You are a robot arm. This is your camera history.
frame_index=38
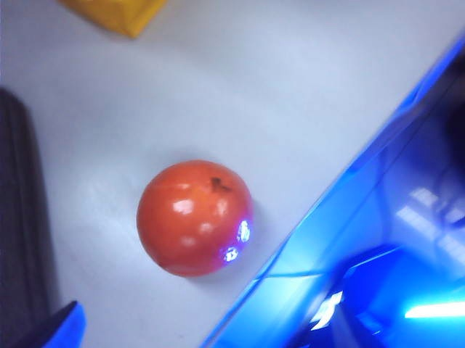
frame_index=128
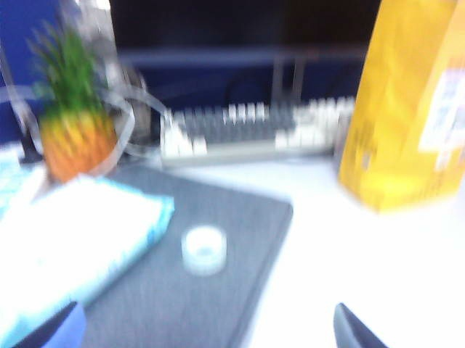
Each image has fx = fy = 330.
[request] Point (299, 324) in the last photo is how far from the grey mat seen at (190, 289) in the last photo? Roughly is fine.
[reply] 103 mm
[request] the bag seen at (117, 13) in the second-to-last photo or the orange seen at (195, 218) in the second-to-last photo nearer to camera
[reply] the orange
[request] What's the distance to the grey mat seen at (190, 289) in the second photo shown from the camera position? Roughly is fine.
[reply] 300 mm
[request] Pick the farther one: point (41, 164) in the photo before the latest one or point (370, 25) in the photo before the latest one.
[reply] point (370, 25) in the photo before the latest one
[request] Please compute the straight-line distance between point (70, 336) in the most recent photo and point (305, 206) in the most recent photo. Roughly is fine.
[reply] 400 mm
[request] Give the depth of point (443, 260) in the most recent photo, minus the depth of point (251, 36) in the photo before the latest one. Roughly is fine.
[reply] 50 mm
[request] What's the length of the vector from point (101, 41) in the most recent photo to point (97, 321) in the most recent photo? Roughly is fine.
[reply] 420 mm
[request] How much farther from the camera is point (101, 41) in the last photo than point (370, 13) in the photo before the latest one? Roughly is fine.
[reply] 180 mm
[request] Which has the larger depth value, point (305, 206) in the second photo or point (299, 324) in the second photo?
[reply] point (305, 206) in the second photo
